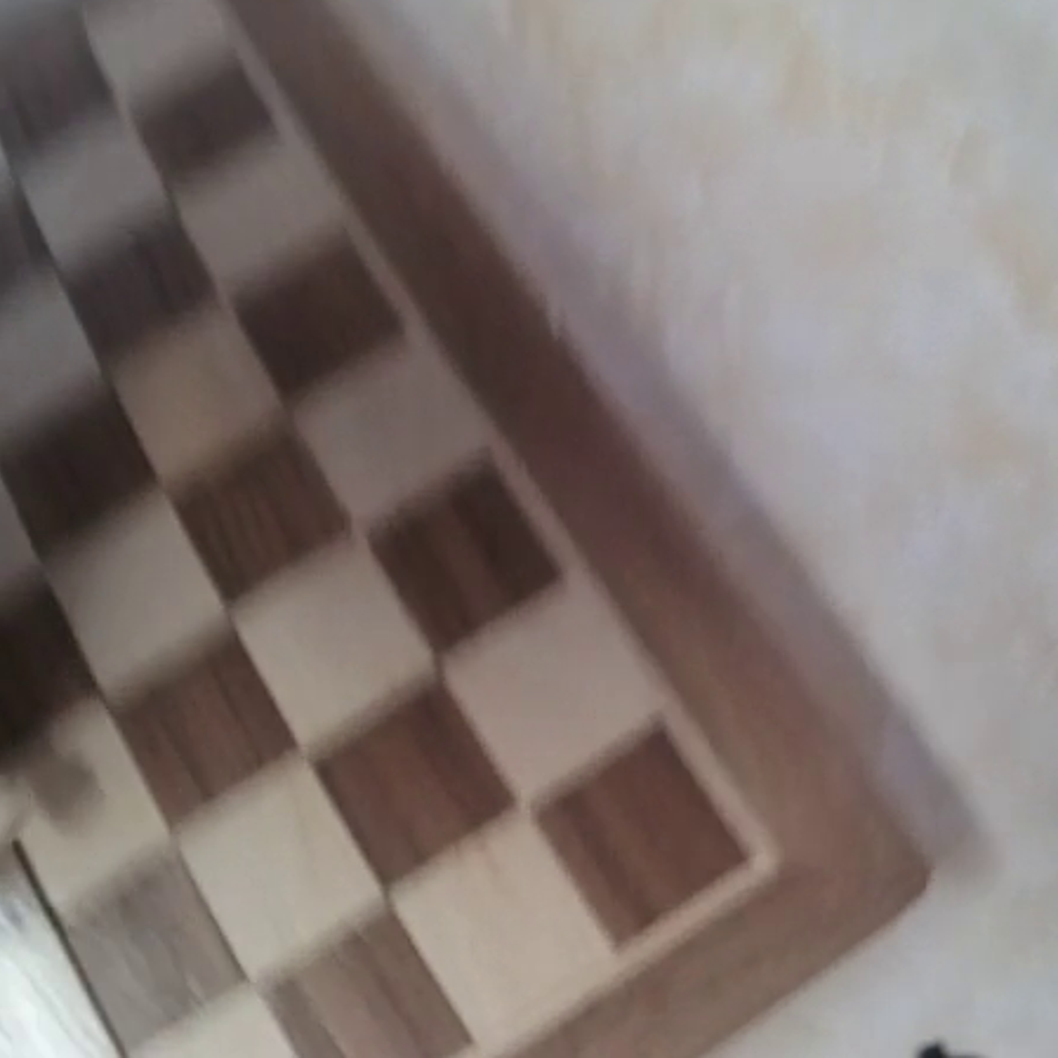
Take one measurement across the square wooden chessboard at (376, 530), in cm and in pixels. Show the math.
Real size ≈ 12.8 cm
Opposite edges: (51, 756), (584, 387)
Apparent size = sqrt((584 - 51)^2 + (756 - 387)^2) = 648 px
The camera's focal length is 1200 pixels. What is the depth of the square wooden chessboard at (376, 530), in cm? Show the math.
Distance = focal length * real size / apparent size = 1200 * 12.8 / 648 = 23.7 cm
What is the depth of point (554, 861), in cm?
21.0
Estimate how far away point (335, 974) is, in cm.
20.4
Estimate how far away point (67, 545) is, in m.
0.23
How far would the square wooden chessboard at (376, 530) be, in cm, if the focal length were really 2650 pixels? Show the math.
Distance = focal length * real size / apparent size = 2650 * 12.8 / 648 = 52.3 cm
